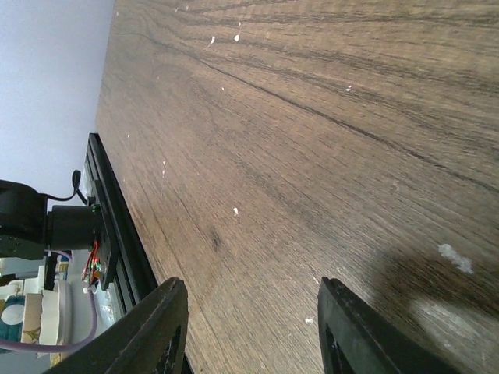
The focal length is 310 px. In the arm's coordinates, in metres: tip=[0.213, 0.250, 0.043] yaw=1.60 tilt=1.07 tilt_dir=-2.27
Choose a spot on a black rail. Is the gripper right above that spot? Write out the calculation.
Black rail: at (120, 234)
Spot straight below the gripper: (324, 287)
Gap right in the image ≈ -0.298 m
Gap up in the image ≈ 0.027 m
Image right, in the arm's axes = (cos(yaw), sin(yaw)) = (cos(1.60), sin(1.60)) = (-0.029, 1.000)
Image up, in the arm's axes = (-sin(yaw), cos(yaw)) = (-1.000, -0.029)
Move = gap right · image right + gap up · image up = -0.298 · (-0.029, 1.000) + 0.027 · (-1.000, -0.029) = (-0.018, -0.299) m
Goal = tip + move = (0.213, 0.250) + (-0.018, -0.299) = (0.195, -0.049) m
Length of the move = √((-0.018)² + (-0.299)²) = 0.300 m
Lined up (within 0.02 m)? 0.300 ≥ 0.02, so no
